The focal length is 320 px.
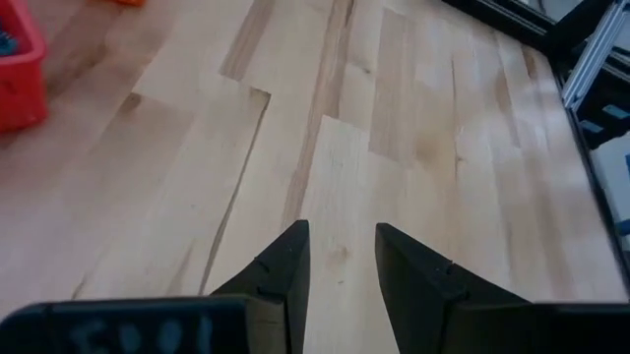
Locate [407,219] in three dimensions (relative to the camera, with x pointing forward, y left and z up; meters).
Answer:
(0.249, -0.070, -0.031)

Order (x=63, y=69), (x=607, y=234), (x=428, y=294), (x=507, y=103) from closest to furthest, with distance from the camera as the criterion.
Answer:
(x=428, y=294) < (x=63, y=69) < (x=607, y=234) < (x=507, y=103)

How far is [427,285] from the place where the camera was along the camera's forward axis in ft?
0.221

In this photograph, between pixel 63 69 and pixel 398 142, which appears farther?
pixel 398 142

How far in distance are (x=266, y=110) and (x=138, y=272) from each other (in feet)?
0.467

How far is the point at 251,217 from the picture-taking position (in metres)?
0.207

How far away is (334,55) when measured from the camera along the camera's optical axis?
307 mm

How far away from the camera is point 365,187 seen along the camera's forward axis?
0.816 feet

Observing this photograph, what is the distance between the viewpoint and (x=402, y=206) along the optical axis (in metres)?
0.253

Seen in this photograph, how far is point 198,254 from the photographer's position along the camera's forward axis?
0.612 ft

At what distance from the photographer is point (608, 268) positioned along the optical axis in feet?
0.995

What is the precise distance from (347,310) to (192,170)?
135 millimetres

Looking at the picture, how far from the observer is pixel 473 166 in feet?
0.997

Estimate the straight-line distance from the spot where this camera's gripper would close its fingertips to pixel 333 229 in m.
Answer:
0.114

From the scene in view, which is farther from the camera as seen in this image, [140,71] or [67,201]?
[140,71]

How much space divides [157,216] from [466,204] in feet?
0.793

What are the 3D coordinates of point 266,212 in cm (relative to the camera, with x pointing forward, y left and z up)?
(21.2, 3.4, -2.2)

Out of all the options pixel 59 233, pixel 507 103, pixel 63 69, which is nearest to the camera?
pixel 59 233

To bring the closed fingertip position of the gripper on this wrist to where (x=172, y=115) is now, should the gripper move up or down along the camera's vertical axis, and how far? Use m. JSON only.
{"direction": "up", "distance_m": 0.064}

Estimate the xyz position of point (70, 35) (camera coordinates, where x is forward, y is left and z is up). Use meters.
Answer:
(0.220, 0.173, 0.101)

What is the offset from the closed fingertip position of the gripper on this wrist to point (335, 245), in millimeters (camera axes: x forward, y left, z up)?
(109, -2, -26)

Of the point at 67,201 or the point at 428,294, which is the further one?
the point at 67,201

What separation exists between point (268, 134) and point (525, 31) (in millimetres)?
448

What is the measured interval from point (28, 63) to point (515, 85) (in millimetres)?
470

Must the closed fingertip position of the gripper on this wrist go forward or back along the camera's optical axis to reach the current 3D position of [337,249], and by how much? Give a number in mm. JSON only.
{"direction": "forward", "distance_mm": 108}

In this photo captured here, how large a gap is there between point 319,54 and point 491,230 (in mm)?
222

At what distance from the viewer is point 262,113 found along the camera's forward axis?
0.811ft
